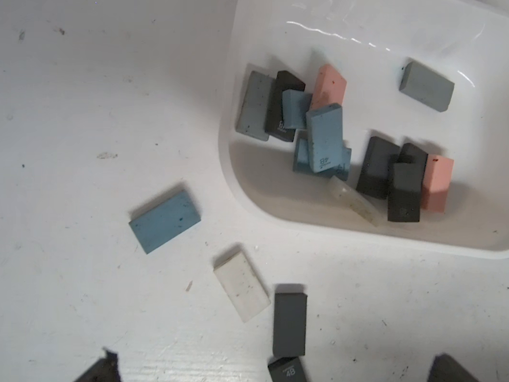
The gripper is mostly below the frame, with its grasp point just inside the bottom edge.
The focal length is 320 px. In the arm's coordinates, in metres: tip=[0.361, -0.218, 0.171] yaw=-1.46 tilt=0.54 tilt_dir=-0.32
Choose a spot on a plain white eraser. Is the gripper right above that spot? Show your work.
Plain white eraser: pixel (235, 273)
Where the gripper would land: (220, 265)
Error right in the picture ≈ 0.010 m
Error up in the picture ≈ -0.006 m
Picture right, in the arm's axes = (cos(yaw), sin(yaw)) = (cos(-1.46), sin(-1.46)) = (0.111, -0.994)
Picture up, in the arm's axes = (-sin(yaw), cos(yaw)) = (0.994, 0.111)
Move = error right × picture right + error up × picture up = 0.010 × (0.111, -0.994) + (-0.006) × (0.994, 0.111) = (-0.005, -0.011) m
New position = tip + move = (0.361, -0.218) + (-0.005, -0.011) = (0.356, -0.229) m
Distance to move = √((-0.005)² + (-0.011)²) = 0.012 m
Lined up (within 0.02 m)? 0.012 < 0.02, so yes
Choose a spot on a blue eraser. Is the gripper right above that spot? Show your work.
Blue eraser: pixel (164, 221)
Where the gripper would land: (220, 265)
Error right in the picture ≈ -0.040 m
Error up in the picture ≈ 0.031 m
Picture right, in the arm's axes = (cos(yaw), sin(yaw)) = (cos(-1.46), sin(-1.46)) = (0.111, -0.994)
Picture up, in the arm's axes = (-sin(yaw), cos(yaw)) = (0.994, 0.111)
Move = error right × picture right + error up × picture up = -0.040 × (0.111, -0.994) + 0.031 × (0.994, 0.111) = (0.026, 0.043) m
New position = tip + move = (0.361, -0.218) + (0.026, 0.043) = (0.387, -0.175) m
Distance to move = √(0.026² + 0.043²) = 0.050 m
Lined up (within 0.02 m)? 0.050 ≥ 0.02, so no
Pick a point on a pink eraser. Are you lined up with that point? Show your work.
Pink eraser: pixel (437, 178)
Where the gripper would land: (220, 265)
Error right in the picture ≈ 0.177 m
Error up in the picture ≈ 0.061 m
Picture right, in the arm's axes = (cos(yaw), sin(yaw)) = (cos(-1.46), sin(-1.46)) = (0.111, -0.994)
Picture up, in the arm's axes = (-sin(yaw), cos(yaw)) = (0.994, 0.111)
Move = error right × picture right + error up × picture up = 0.177 × (0.111, -0.994) + 0.061 × (0.994, 0.111) = (0.080, -0.169) m
New position = tip + move = (0.361, -0.218) + (0.080, -0.169) = (0.441, -0.387) m
Distance to move = √(0.080² + (-0.169)²) = 0.187 m
Lined up (within 0.02 m)? 0.187 ≥ 0.02, so no
